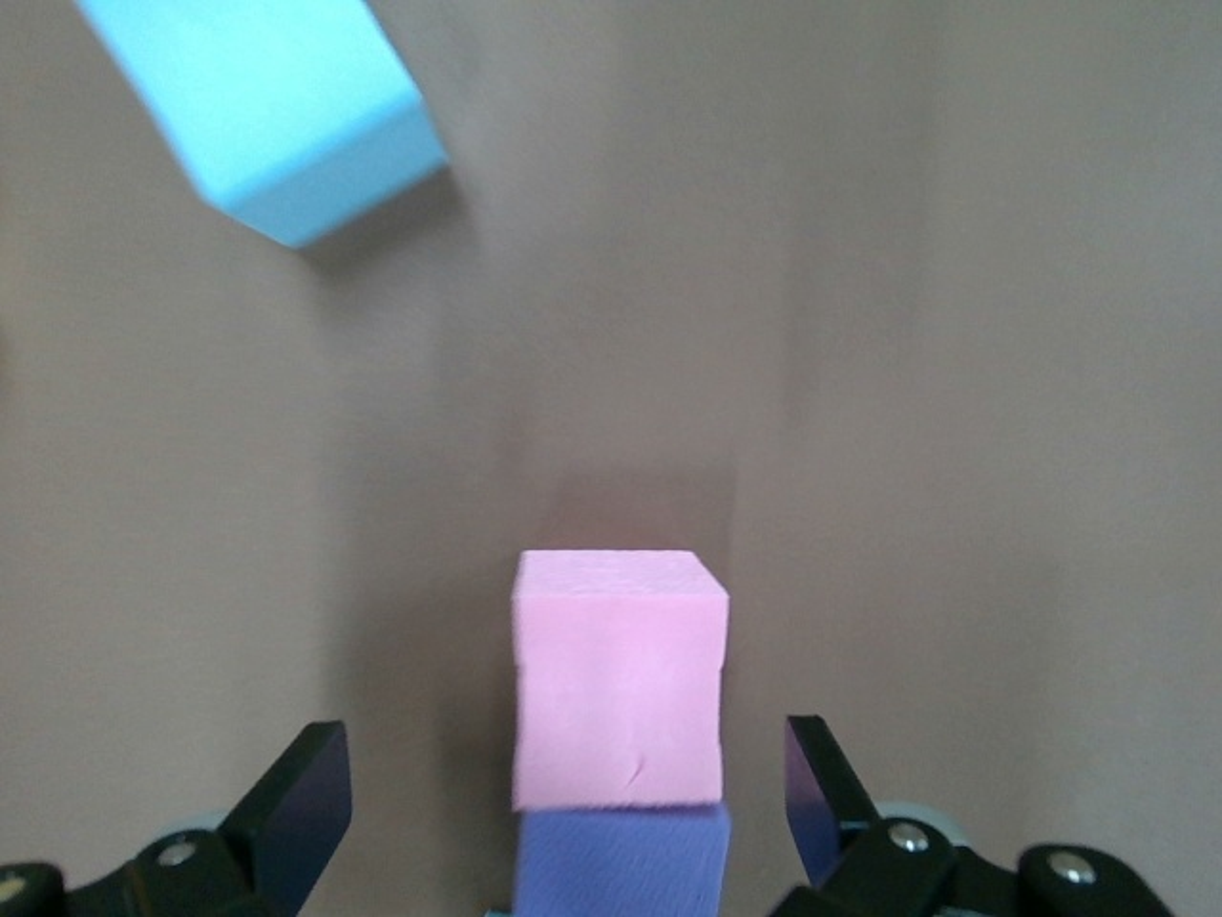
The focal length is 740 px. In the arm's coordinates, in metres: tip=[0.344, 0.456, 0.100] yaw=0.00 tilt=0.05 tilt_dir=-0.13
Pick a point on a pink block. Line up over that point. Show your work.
Pink block: pixel (623, 669)
Going straight down, the gripper lands at: (566, 659)
Gap right in the picture ≈ 0.016 m
Gap up in the picture ≈ -0.004 m
Picture right, in the arm's axes = (cos(yaw), sin(yaw)) = (cos(0.00), sin(0.00)) = (1.000, 0.000)
Picture up, in the arm's axes = (-sin(yaw), cos(yaw)) = (0.000, 1.000)
Move = gap right * picture right + gap up * picture up = 0.016 * (1.000, 0.000) + (-0.004) * (0.000, 1.000) = (0.016, -0.004) m
Target = tip + move = (0.344, 0.456) + (0.016, -0.004) = (0.360, 0.452) m
Distance to move = sqrt(0.016^2 + (-0.004)^2) = 0.016 m
Lined up before the move (within 0.02 m)? 0.016 < 0.02, so yes
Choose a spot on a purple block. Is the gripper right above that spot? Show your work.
Purple block: pixel (623, 874)
Going straight down, the gripper lands at: (566, 659)
Gap right in the picture ≈ 0.015 m
Gap up in the picture ≈ -0.064 m
Picture right, in the arm's axes = (cos(yaw), sin(yaw)) = (cos(0.00), sin(0.00)) = (1.000, 0.000)
Picture up, in the arm's axes = (-sin(yaw), cos(yaw)) = (0.000, 1.000)
Move = gap right * picture right + gap up * picture up = 0.015 * (1.000, 0.000) + (-0.064) * (0.000, 1.000) = (0.015, -0.064) m
Target = tip + move = (0.344, 0.456) + (0.015, -0.064) = (0.359, 0.392) m
Distance to move = sqrt(0.015^2 + (-0.064)^2) = 0.066 m
Lined up (within 0.02 m)? 0.066 >= 0.02, so no
